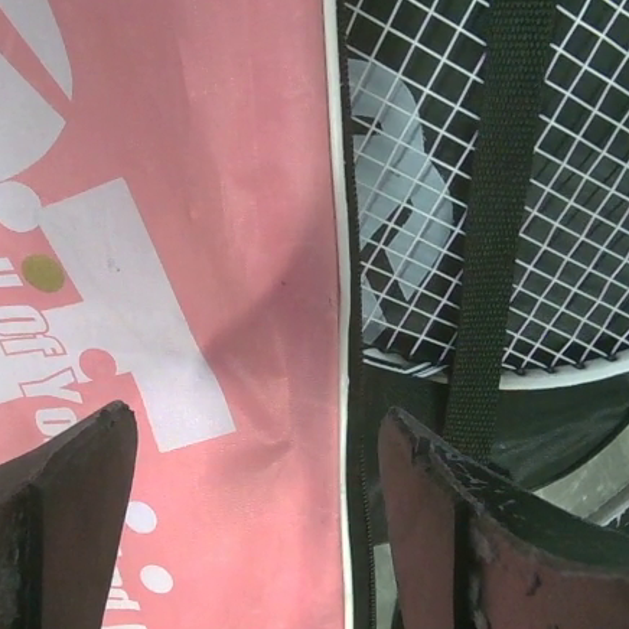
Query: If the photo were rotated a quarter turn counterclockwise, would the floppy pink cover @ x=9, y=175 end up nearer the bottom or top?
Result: bottom
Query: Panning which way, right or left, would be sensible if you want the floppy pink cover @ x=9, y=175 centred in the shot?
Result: left
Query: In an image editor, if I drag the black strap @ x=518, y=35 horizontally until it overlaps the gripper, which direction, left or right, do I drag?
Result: left
